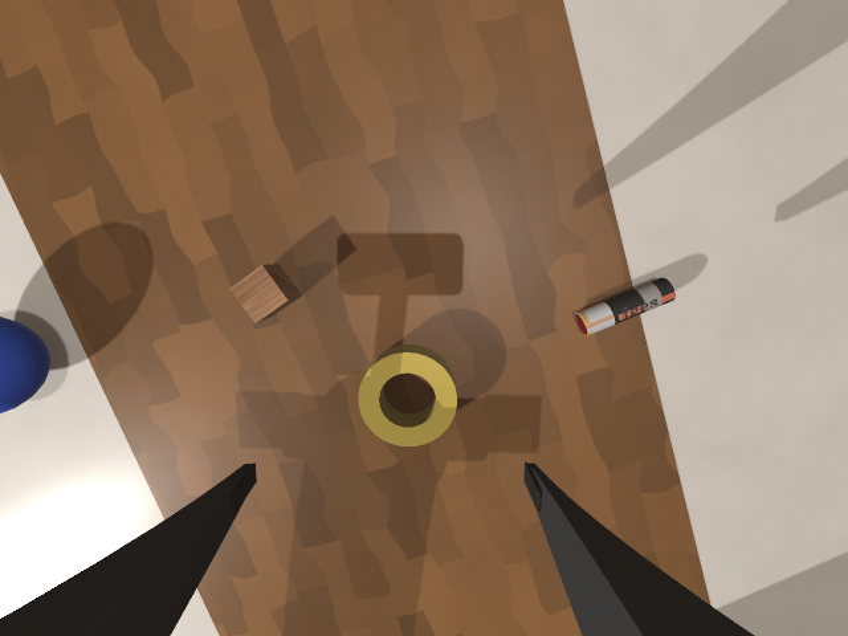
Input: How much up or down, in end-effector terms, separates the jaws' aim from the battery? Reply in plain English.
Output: Jog 5.3 centimeters up.
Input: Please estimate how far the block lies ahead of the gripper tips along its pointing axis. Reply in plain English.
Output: Around 7.1 centimeters to go.
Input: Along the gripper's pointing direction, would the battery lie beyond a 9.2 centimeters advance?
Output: no
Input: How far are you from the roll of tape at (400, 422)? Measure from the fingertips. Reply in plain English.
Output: Distance is 7.6 centimeters.
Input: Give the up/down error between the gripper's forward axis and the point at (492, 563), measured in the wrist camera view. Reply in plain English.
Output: Moving 12.0 centimeters down aligns it.
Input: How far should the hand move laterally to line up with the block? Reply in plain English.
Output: 7.0 centimeters to the left, approximately.
